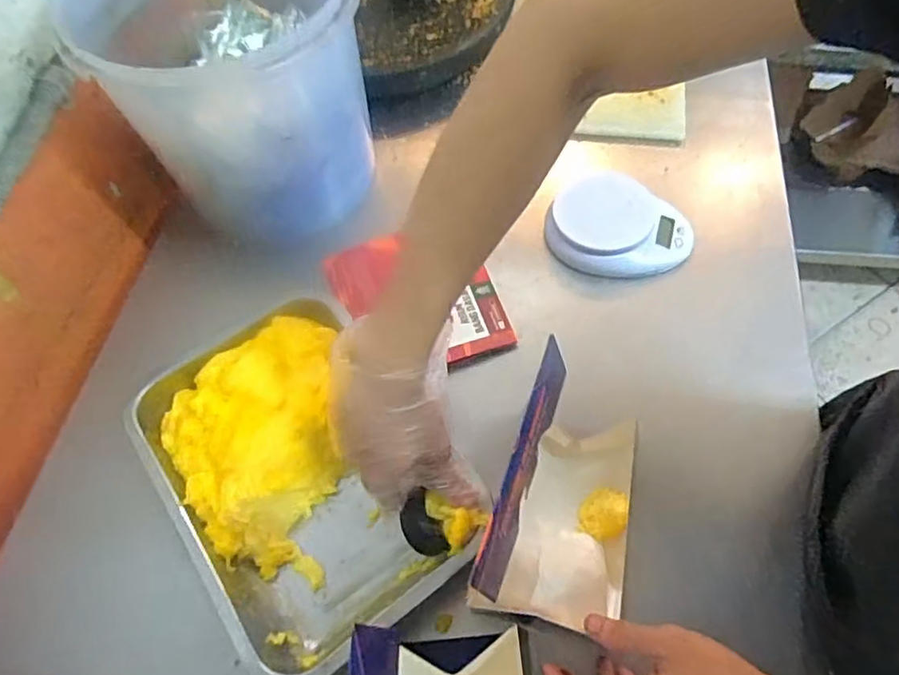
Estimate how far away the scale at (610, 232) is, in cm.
66.2
